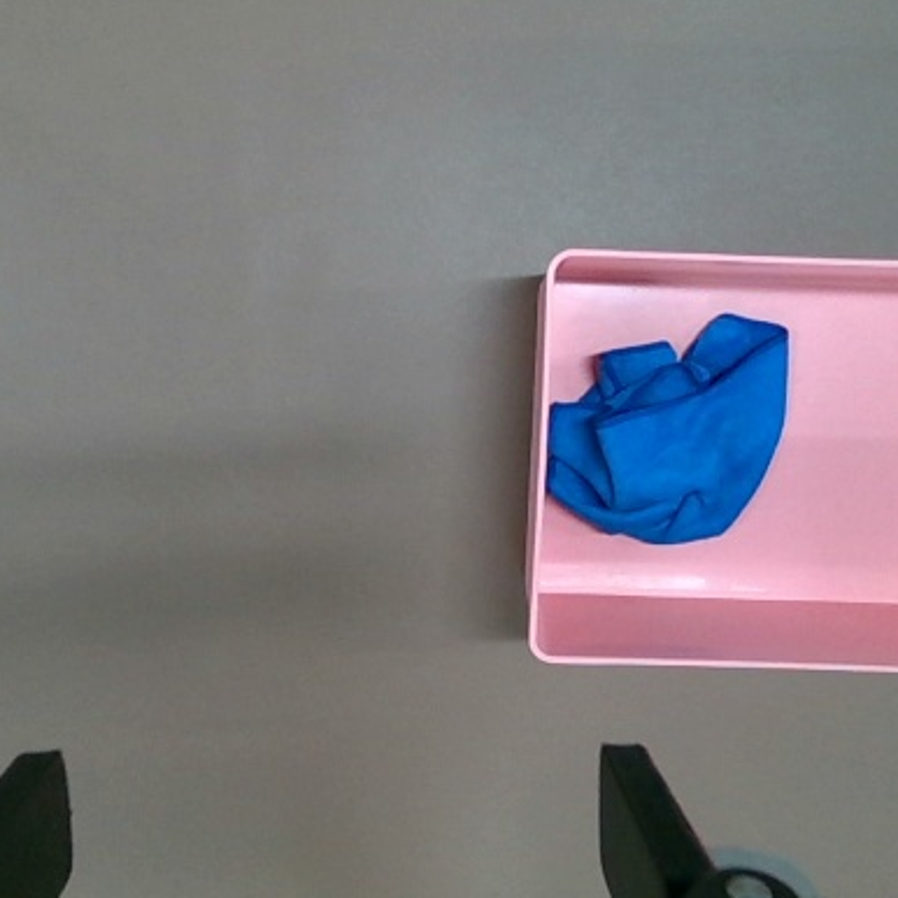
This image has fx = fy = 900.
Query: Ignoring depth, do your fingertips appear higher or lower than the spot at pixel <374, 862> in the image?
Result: higher
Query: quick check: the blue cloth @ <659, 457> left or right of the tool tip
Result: right
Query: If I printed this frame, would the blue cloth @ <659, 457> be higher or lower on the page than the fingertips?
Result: higher
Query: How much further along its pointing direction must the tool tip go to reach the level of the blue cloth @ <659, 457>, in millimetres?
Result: ~408 mm
